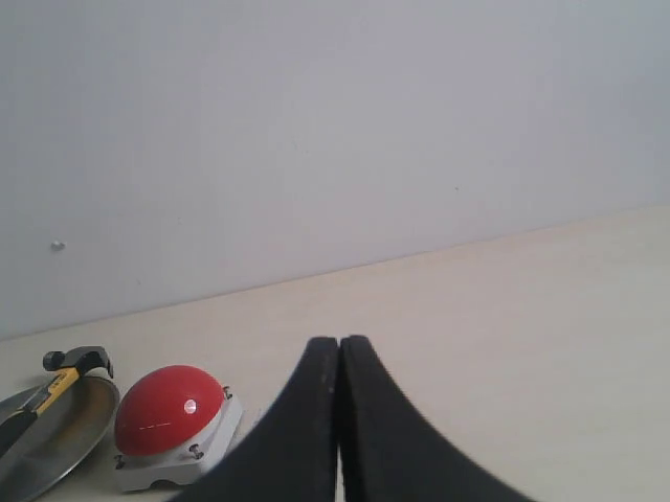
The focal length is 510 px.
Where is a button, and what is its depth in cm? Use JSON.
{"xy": [169, 409], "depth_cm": 40.3}
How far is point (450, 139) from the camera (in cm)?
63.8
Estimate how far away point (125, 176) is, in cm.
65.2
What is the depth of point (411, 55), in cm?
59.8
